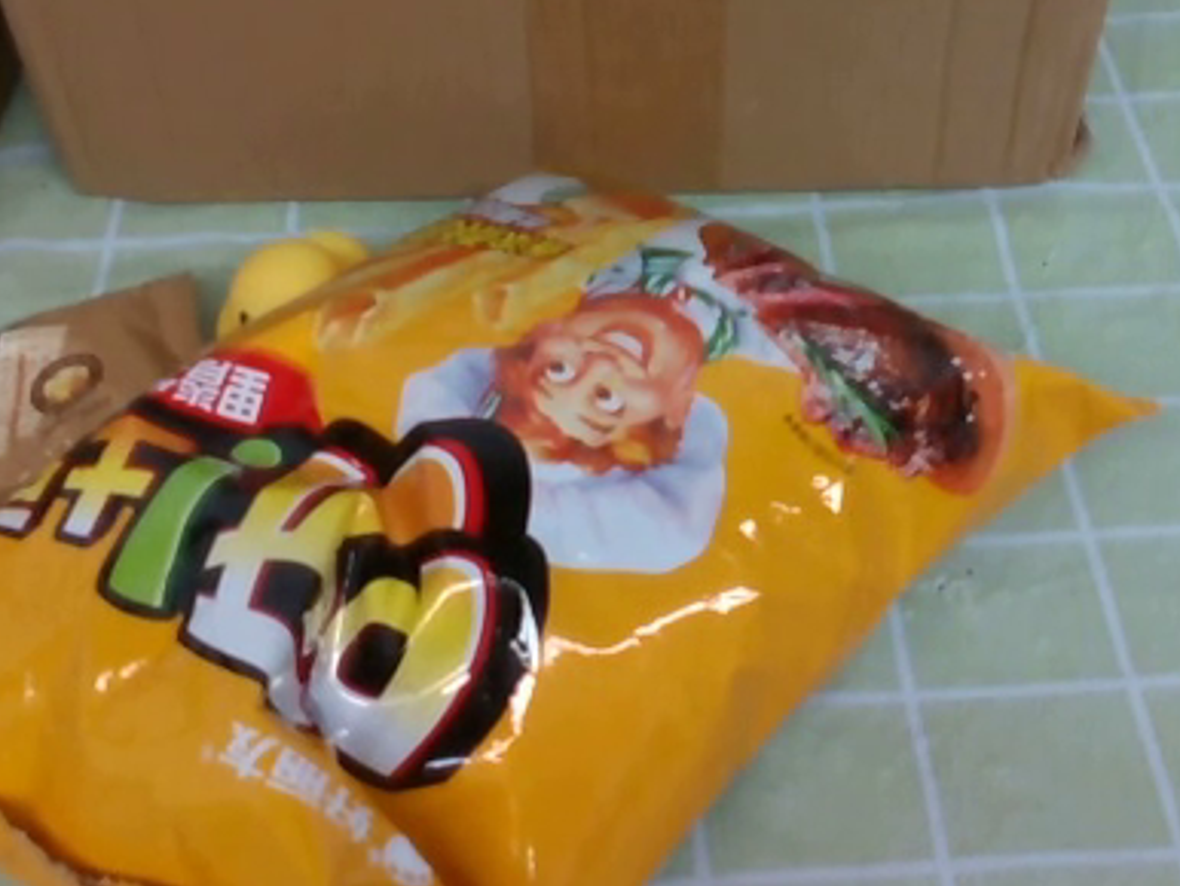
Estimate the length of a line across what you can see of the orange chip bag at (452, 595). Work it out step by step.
True span ~ 12.9 cm
Edges: (215, 354), (683, 829)
Span in pixels = sqrt((683 - 215)**2 + (829 - 354)**2) = 667 px
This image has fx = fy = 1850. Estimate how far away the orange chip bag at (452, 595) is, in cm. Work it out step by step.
Distance from the camera = focal length * true span / span in pixels = 1850 * 12.9 / 667 = 35.8 cm
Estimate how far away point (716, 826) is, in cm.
38.3
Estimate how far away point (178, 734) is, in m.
0.313
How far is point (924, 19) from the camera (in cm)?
47.9
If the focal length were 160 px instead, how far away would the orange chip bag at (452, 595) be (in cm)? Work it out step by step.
Distance from the camera = focal length * true span / span in pixels = 160 * 12.9 / 667 = 3.1 cm
